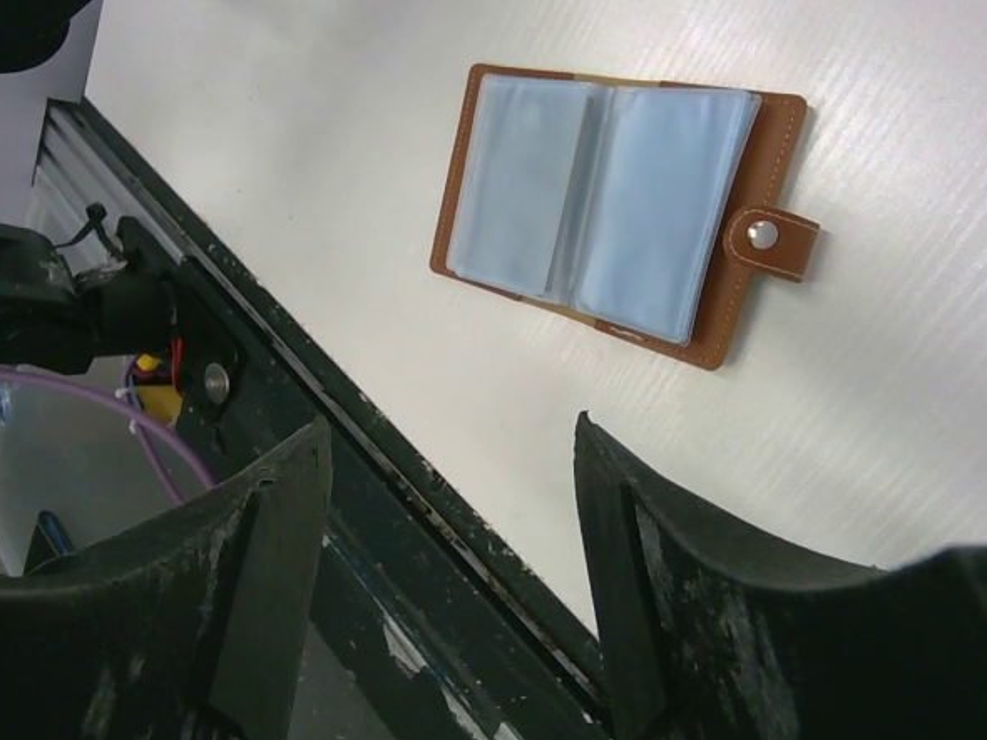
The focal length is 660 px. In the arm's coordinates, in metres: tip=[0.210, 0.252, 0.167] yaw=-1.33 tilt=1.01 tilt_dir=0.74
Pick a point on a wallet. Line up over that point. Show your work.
Wallet: at (609, 201)
Going straight down, the gripper lands at: (688, 387)
Gap right in the picture ≈ -0.027 m
Gap up in the picture ≈ 0.077 m
Picture right, in the arm's axes = (cos(yaw), sin(yaw)) = (cos(-1.33), sin(-1.33)) = (0.238, -0.971)
Picture up, in the arm's axes = (-sin(yaw), cos(yaw)) = (0.971, 0.238)
Move = gap right × picture right + gap up × picture up = -0.027 × (0.238, -0.971) + 0.077 × (0.971, 0.238) = (0.068, 0.045) m
Goal = tip + move = (0.210, 0.252) + (0.068, 0.045) = (0.278, 0.297) m
Distance to move = √(0.068² + 0.045²) = 0.082 m
Lined up to begin with (within 0.02 m)? 0.082 ≥ 0.02, so no
